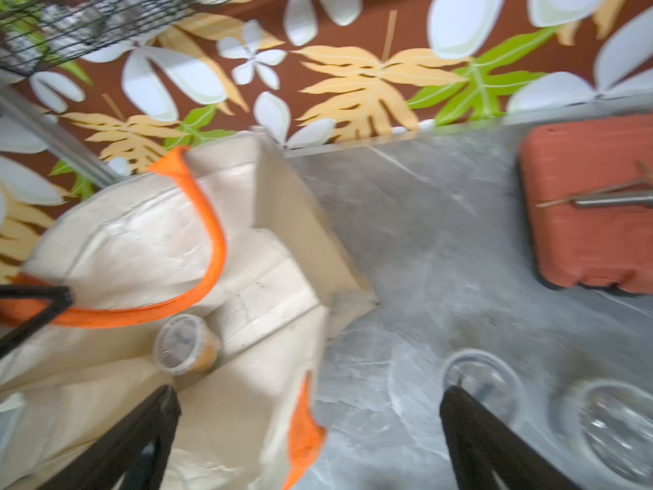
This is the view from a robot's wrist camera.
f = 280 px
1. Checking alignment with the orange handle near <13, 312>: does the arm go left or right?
Left
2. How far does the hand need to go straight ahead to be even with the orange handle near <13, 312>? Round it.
10 centimetres
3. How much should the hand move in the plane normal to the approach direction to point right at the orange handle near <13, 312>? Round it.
22 centimetres to the left; 5 centimetres down
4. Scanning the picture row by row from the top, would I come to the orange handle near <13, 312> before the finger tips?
Yes
